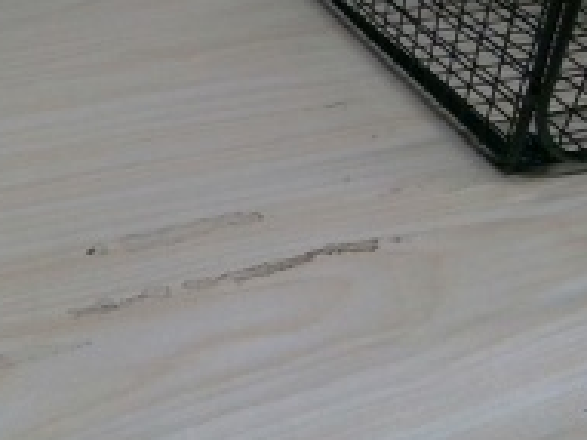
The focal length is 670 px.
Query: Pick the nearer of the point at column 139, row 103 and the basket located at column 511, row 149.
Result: The basket located at column 511, row 149
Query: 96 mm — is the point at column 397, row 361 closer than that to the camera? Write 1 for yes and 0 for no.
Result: 0
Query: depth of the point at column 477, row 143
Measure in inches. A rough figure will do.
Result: 10 in
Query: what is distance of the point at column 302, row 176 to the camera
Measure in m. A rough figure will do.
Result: 0.24 m
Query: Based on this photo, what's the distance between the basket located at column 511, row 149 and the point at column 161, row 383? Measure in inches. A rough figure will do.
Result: 6 in
